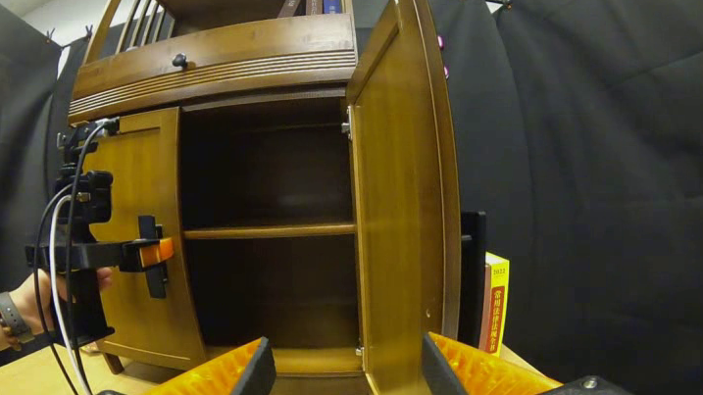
The distance from the camera to pixel (580,163) is 76 cm.
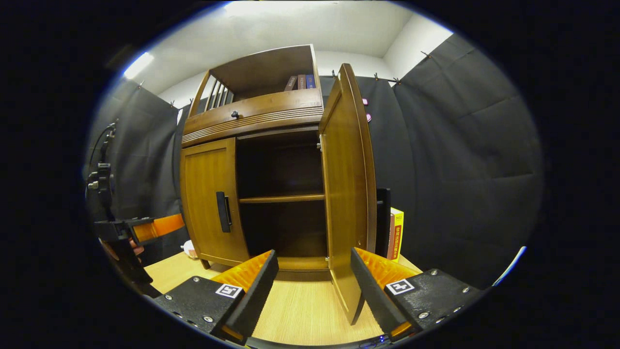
The distance from the camera to pixel (249,78) is 69 cm.
